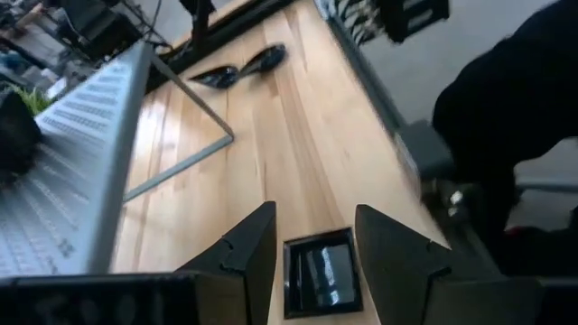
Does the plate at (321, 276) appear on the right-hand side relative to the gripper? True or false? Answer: True.
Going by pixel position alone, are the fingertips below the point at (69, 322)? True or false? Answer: False.
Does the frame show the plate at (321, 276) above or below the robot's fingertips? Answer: The plate at (321, 276) appears below the robot's fingertips in the frame.
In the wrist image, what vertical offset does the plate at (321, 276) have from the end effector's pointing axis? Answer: I'd say 10.5cm down.
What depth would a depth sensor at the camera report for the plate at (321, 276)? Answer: Close to 22.9cm.
